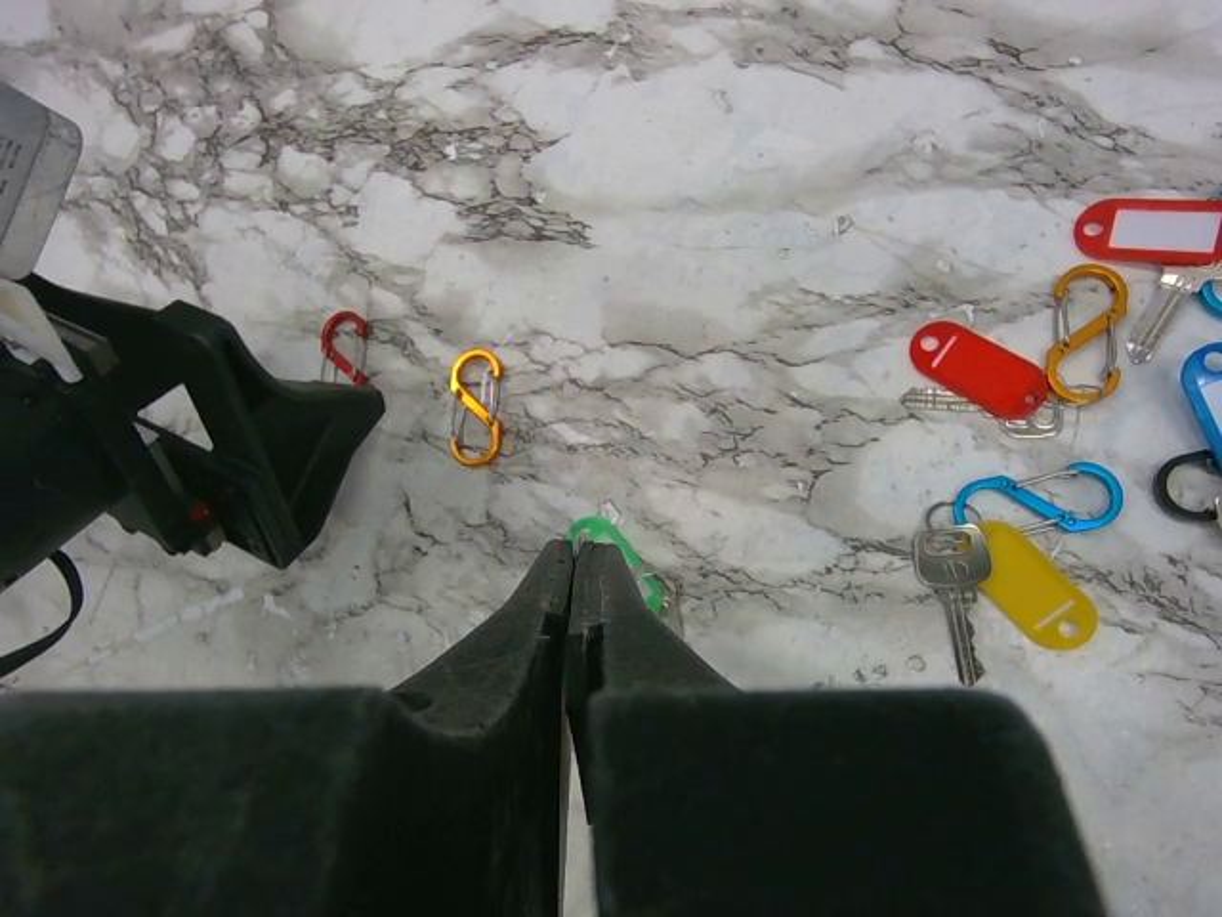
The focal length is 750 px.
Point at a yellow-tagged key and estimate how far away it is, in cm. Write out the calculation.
Position in the image: (1037, 597)
Edges: (989, 548), (1083, 643)
Size in the image = √((1083 - 989)² + (643 - 548)²) = 134 px
Actual size ≈ 4.1 cm
Distance = focal length × actual size / size in the image = 750 × 4.1 / 134 = 22.9 cm
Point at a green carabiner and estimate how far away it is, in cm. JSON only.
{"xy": [592, 526], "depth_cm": 29.4}
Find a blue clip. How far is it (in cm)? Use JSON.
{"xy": [1058, 516], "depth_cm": 24.5}
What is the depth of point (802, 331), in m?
0.288
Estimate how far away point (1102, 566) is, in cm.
24.4
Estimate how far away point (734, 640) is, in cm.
27.1
